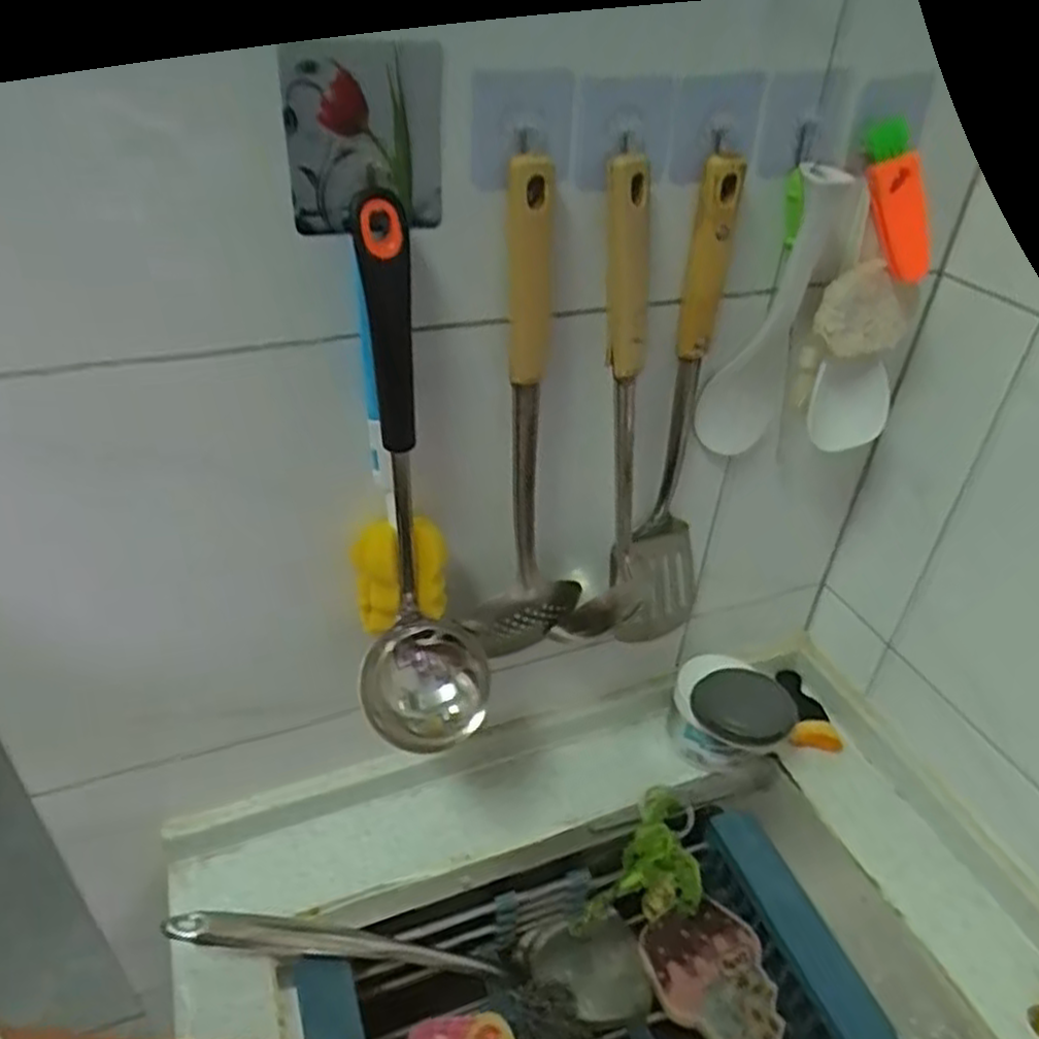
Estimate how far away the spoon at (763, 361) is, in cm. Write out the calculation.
Edges: (842, 169), (716, 455)
Physical size across the view ≈ 20.9 cm
Size in the image = √((842 - 716)² + (455 - 169)²) = 313 px
Focal length ≈ 790 px
Distance = focal length × physical size / size in the image = 790 × 20.9 / 313 = 52.8 cm
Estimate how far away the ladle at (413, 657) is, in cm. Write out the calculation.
Edges: (399, 199), (406, 751)
Physical size across the view ≈ 31.4 cm
Size in the image = √((406 - 399)² + (751 - 199)²) = 552 px
Distance = focal length × physical size / size in the image = 790 × 31.4 / 552 = 44.9 cm
